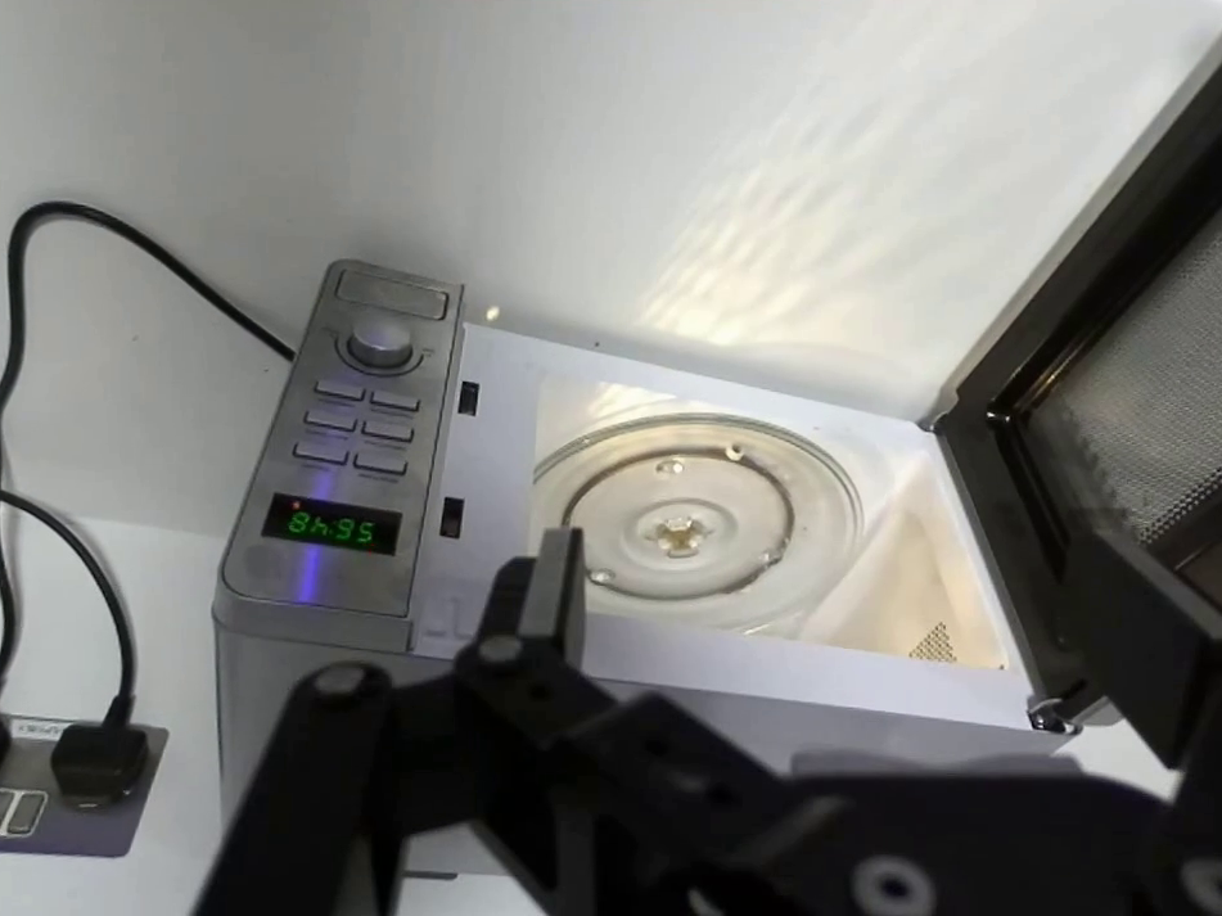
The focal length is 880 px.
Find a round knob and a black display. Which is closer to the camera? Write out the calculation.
Round knob: at (382, 342), depth ≈ 45.6 cm
Black display: at (302, 519), depth ≈ 38.0 cm
Depths: 38.0 < 45.6
Answer: black display
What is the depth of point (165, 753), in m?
0.588
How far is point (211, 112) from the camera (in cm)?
45.9
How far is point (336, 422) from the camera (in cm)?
42.2
